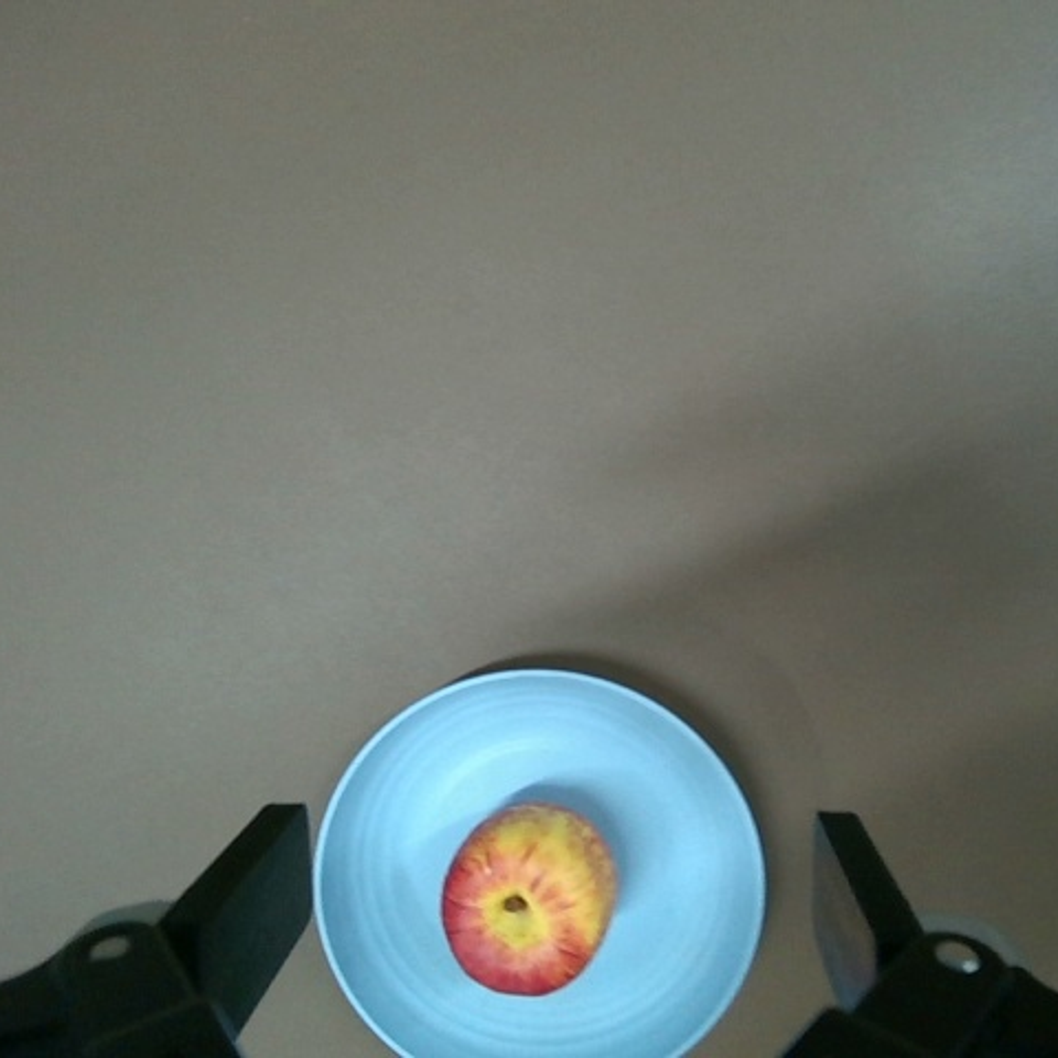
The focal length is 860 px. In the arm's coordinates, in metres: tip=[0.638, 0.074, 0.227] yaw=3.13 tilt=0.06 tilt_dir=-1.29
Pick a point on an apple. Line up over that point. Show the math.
Apple: pixel (530, 882)
Spot straight below the gripper: (605, 657)
Offset right in the image: about -0.029 m
Offset up in the image: about -0.079 m
Image right, in the arm's axes = (cos(yaw), sin(yaw)) = (cos(3.13), sin(3.13)) = (-1.000, 0.012)
Image up, in the arm's axes = (-sin(yaw), cos(yaw)) = (-0.012, -1.000)
Move = offset right * image right + offset up * image up = -0.029 * (-1.000, 0.012) + (-0.079) * (-0.012, -1.000) = (0.030, 0.079) m
New position = tip + move = (0.638, 0.074) + (0.030, 0.079) = (0.668, 0.153) m
Length of the move = sqrt(0.030^2 + 0.079^2) = 0.085 m
Already lined up (within 0.02 m)? 0.085 >= 0.02, so no
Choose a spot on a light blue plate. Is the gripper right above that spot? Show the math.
Light blue plate: pixel (501, 739)
Spot straight below the gripper: (605, 657)
Offset right in the image: about -0.048 m
Offset up in the image: about -0.036 m
Image right, in the arm's axes = (cos(yaw), sin(yaw)) = (cos(3.13), sin(3.13)) = (-1.000, 0.012)
Image up, in the arm's axes = (-sin(yaw), cos(yaw)) = (-0.012, -1.000)
Move = offset right * image right + offset up * image up = -0.048 * (-1.000, 0.012) + (-0.036) * (-0.012, -1.000) = (0.048, 0.035) m
New position = tip + move = (0.638, 0.074) + (0.048, 0.035) = (0.686, 0.109) m
Length of the move = sqrt(0.048^2 + 0.035^2) = 0.059 m
Lined up (within 0.02 m)? 0.059 >= 0.02, so no
